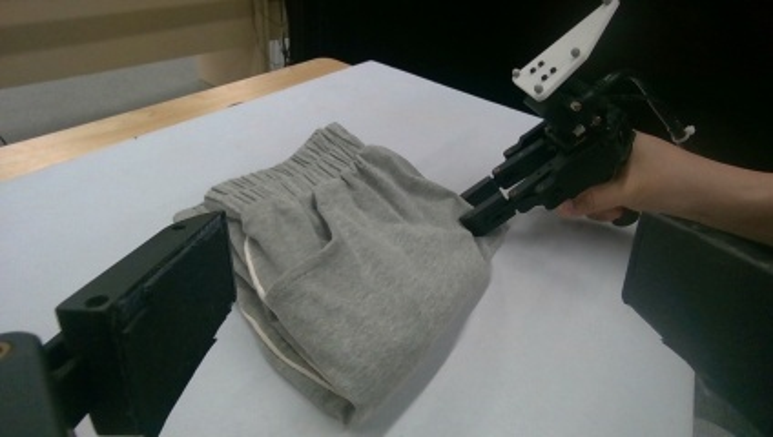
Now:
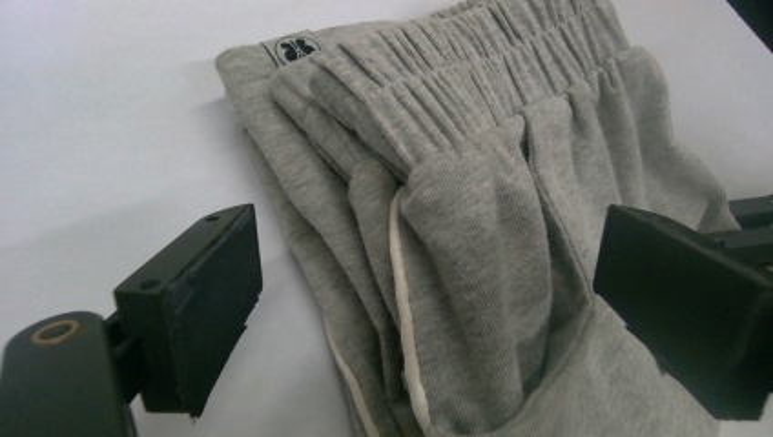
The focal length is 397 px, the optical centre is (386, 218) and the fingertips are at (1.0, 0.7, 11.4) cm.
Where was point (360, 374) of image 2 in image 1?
[255, 316]
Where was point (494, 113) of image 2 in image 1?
[293, 192]
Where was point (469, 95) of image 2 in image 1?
[276, 189]
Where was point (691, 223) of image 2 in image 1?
[446, 210]
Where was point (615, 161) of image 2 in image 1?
[383, 195]
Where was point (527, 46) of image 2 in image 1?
[313, 165]
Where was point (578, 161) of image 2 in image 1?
[358, 201]
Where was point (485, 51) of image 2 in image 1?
[291, 174]
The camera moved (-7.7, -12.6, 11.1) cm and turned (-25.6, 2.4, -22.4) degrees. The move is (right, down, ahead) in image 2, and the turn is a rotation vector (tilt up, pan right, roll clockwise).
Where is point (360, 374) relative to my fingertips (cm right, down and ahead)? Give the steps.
In image 1: (255, 316)
Lens distortion: small
Without the rotation = (255, 316) rotated by (25.6, -2.4, 22.4) degrees = (240, 77)
Shift in y = 77 − 374 = -297 px
Pixels from centre = 77 − 218 = -141 px
Depth = (focal length × move down − pixels from centre × move ahead) / shift = (397 × (-12.6) − (-141) × 11.1) / (-297) = (-5002.2 − (-1565.1)) / (-297) = -3437.1 / (-297) = 11.6 cm
Right of the camera = (x − centre x) × depth / focal length = (360 − 386) × 11.6 / 397 = -0.8 cm
Down from the camera = (y − centre y) × depth / focal length = (374 − 218) × 11.6 / 397 = 4.6 cm
From the fingertips = (right, down, depth) − fingertips = (-0.8, 4.6, 11.6) − (1.0, 0.7, 11.4) = (-1.8, 3.9, 0.2) cm
Between the fingers? no
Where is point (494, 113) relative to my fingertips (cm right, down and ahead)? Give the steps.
In image 1: (293, 192)
Lens distortion: small
Without the rotation = (293, 192) rotated by (25.6, -2.4, 22.4) degrees = (317, -48)
Shift in x = 317 − 494 = -177 px
Pixels from centre = 317 − 386 = -69 px
Depth = (focal length × move right − pixels from centre × move ahead) / shift = (397 × (-7.7) − (-69) × 11.1) / (-177) = (-3056.9 − (-765.9)) / (-177) = -2291 / (-177) = 12.9 cm
Right of the camera = (x − centre x) × depth / focal length = (494 − 386) × 12.9 / 397 = 3.5 cm
Down from the camera = (y − centre y) × depth / focal length = (113 − 218) × 12.9 / 397 = -3.4 cm
From the fingertips = (right, down, depth) − fingertips = (3.5, -3.4, 12.9) − (1.0, 0.7, 11.4) = (2.5, -4.1, 1.5) cm
Between the fingers? no
